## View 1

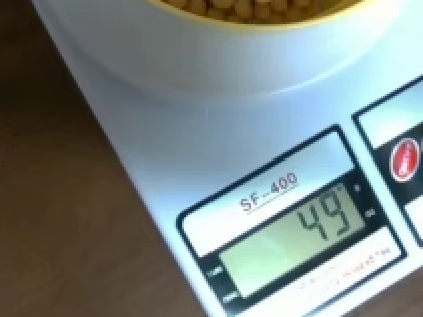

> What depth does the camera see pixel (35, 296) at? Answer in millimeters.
247 millimeters
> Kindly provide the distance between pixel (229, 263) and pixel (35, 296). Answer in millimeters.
74 millimeters
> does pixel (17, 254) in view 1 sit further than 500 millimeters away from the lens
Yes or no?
No
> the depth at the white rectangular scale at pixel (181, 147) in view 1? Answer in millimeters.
231 millimeters
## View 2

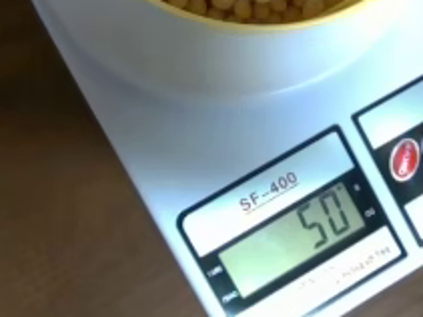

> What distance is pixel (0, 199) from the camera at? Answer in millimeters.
251 millimeters
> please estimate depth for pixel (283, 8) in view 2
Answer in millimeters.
208 millimeters
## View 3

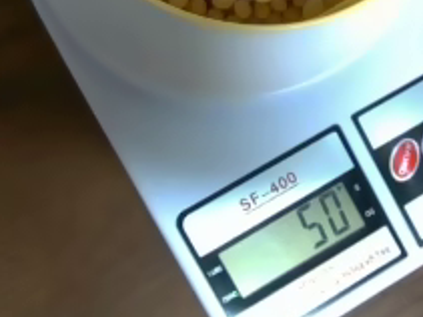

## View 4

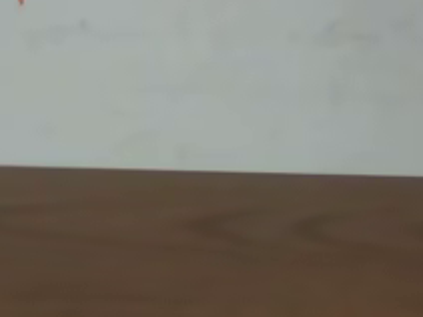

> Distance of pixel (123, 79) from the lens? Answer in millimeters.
622 millimeters
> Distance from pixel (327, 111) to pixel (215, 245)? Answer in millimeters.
181 millimeters
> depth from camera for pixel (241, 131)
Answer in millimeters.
636 millimeters
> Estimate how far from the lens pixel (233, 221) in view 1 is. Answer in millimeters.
230 millimeters
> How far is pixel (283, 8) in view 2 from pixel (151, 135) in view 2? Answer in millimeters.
64 millimeters
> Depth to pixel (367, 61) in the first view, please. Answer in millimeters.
235 millimeters
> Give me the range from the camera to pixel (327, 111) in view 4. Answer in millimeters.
621 millimeters
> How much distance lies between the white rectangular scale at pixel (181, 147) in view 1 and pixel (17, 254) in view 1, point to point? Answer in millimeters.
75 millimeters
